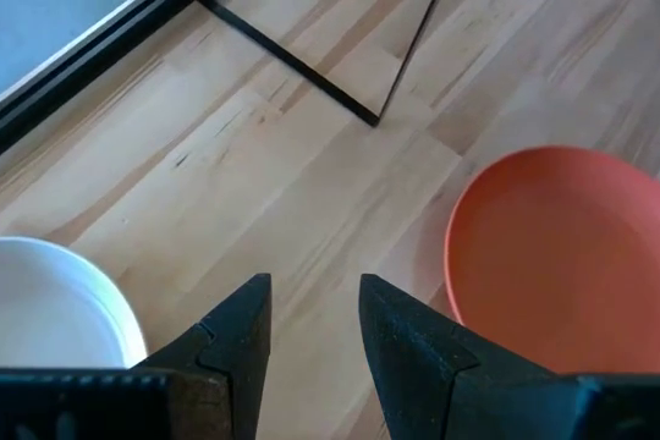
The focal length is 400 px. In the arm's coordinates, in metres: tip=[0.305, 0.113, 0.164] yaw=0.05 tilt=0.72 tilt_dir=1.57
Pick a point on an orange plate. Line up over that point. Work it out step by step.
Orange plate: pixel (564, 269)
Going straight down, the gripper lands at: (290, 343)
Error right in the image ~ 0.205 m
Error up in the image ~ 0.052 m
Image right, in the arm's axes = (cos(yaw), sin(yaw)) = (cos(0.05), sin(0.05)) = (0.999, 0.050)
Image up, in the arm's axes = (-sin(yaw), cos(yaw)) = (-0.050, 0.999)
Move = error right * image right + error up * image up = 0.205 * (0.999, 0.050) + 0.052 * (-0.050, 0.999) = (0.202, 0.062) m
Target = tip + move = (0.305, 0.113) + (0.202, 0.062) = (0.507, 0.175) m
Distance to move = sqrt(0.202**2 + 0.062**2) = 0.211 m
Already lined up (within 0.02 m)? 0.211 >= 0.02, so no
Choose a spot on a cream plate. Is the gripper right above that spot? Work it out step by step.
Cream plate: pixel (1, 304)
Going straight down, the gripper lands at: (290, 343)
Error right in the image ~ -0.199 m
Error up in the image ~ 0.024 m
Image right, in the arm's axes = (cos(yaw), sin(yaw)) = (cos(0.05), sin(0.05)) = (0.999, 0.050)
Image up, in the arm's axes = (-sin(yaw), cos(yaw)) = (-0.050, 0.999)
Move = error right * image right + error up * image up = -0.199 * (0.999, 0.050) + 0.024 * (-0.050, 0.999) = (-0.200, 0.014) m
Target = tip + move = (0.305, 0.113) + (-0.200, 0.014) = (0.105, 0.127) m
Distance to move = sqrt((-0.200)**2 + 0.014**2) = 0.200 m
Lined up (within 0.02 m)? 0.200 >= 0.02, so no
